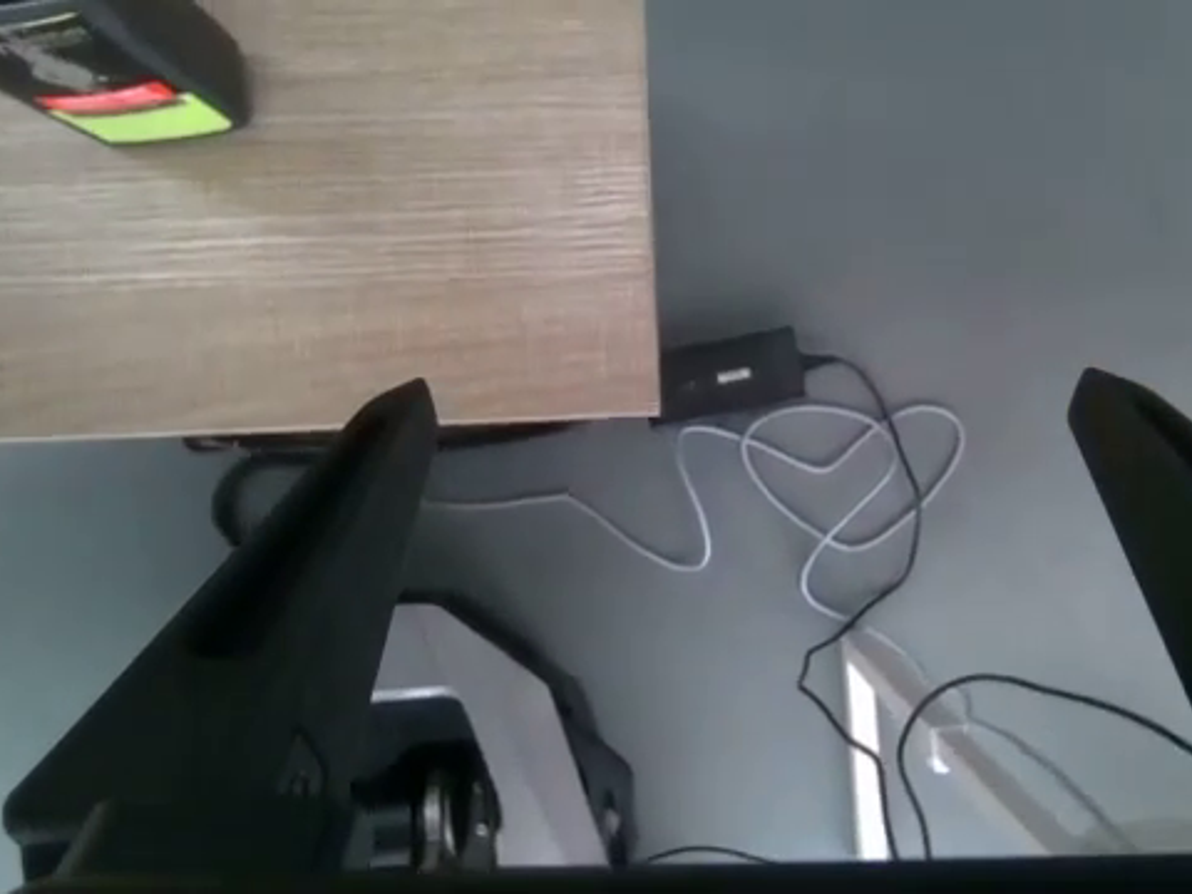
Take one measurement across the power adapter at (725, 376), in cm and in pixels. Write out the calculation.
Physical span ≈ 8.9 cm
Edge pixels: (719, 341), (731, 410)
Span in the image = sqrt((731 - 719)^2 + (410 - 341)^2) = 70 px
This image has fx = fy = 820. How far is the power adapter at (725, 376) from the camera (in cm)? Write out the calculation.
Depth = focal length * physical span / span in the image = 820 * 8.9 / 70 = 104.3 cm
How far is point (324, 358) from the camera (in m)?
0.330
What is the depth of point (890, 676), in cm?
95.0
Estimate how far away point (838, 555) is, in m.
1.087
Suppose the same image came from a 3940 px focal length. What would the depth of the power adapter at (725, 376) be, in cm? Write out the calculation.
Depth = focal length * physical span / span in the image = 3940 * 8.9 / 70 = 500.9 cm
